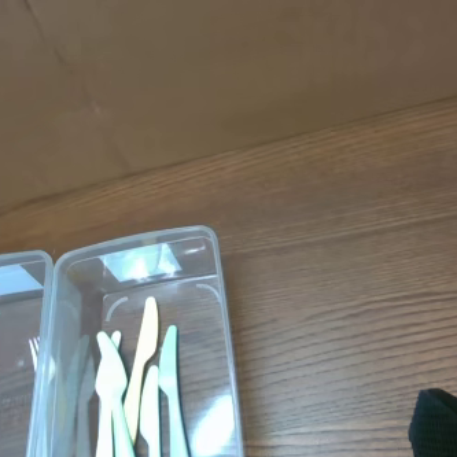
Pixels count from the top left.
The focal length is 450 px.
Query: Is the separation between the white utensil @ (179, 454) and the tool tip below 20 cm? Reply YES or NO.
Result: NO.
